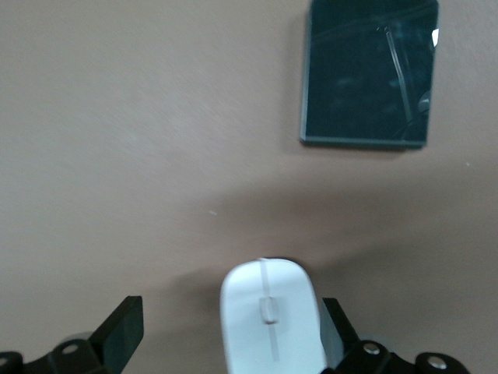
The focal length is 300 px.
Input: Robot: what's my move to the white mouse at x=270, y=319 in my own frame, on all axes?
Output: 0.9 in right, then 0.7 in down, then 0.7 in forward
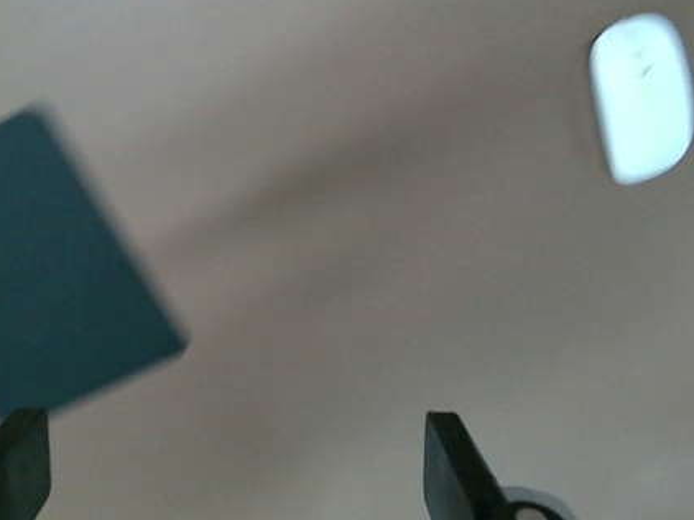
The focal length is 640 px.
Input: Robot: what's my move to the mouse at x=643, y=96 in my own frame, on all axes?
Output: 10.2 in right, then 3.9 in up, then 10.9 in forward
